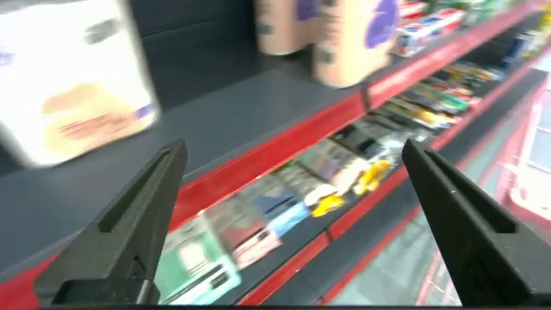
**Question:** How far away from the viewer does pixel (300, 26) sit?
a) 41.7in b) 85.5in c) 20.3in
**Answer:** c

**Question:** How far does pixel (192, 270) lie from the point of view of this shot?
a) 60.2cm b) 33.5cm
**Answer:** a

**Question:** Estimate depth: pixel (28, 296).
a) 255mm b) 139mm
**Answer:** a

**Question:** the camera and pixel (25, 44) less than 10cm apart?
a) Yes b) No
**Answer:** b

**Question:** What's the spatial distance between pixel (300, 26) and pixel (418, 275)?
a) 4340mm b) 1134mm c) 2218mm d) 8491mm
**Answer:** b

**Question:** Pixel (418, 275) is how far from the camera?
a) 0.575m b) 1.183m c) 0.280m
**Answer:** b

